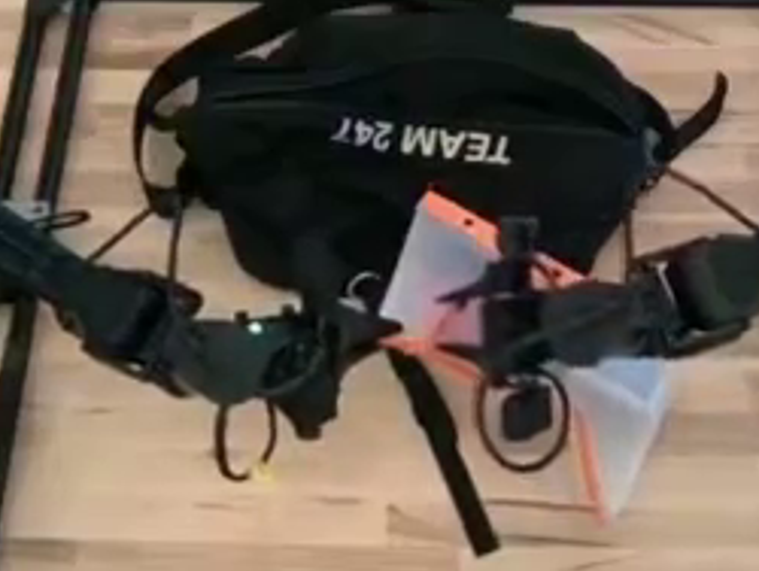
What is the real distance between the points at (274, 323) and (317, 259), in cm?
7.2
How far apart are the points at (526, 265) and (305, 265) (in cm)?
19.1
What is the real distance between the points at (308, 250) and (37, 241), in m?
0.211
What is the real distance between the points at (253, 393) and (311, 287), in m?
0.109
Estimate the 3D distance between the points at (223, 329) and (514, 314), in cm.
22.5
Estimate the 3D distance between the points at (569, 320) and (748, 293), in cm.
13.7
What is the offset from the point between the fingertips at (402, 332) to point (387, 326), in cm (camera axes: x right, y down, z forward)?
-1.4, -0.7, -0.7
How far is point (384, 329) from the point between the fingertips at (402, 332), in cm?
2.2
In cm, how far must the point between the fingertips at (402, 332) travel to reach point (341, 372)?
7.1
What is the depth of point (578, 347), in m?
0.702
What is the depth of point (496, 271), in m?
0.834
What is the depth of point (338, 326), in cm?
82.7
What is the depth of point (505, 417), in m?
0.805
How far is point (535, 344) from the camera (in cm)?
77.3
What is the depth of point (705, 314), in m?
0.732
